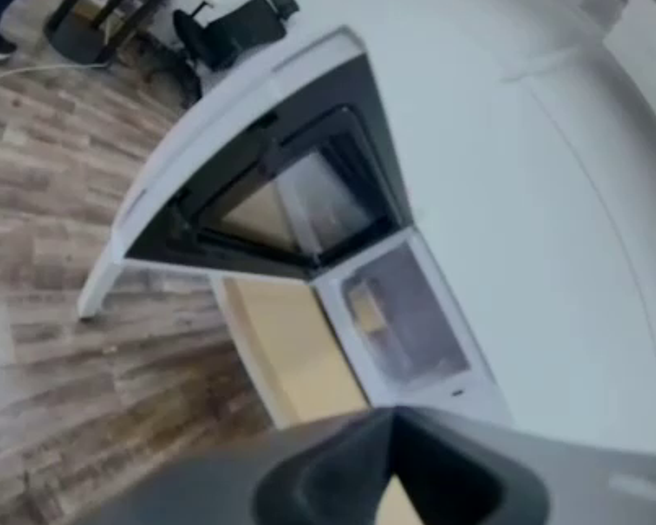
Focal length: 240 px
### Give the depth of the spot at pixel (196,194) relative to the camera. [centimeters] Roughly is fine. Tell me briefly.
The spot at pixel (196,194) sits about 17 cm away.

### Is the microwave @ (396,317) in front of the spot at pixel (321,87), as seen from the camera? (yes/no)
No.

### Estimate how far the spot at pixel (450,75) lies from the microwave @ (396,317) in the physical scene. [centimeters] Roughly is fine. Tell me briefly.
Just about 161 cm.

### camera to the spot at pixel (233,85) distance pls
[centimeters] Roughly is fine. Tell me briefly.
The depth is 14 cm.

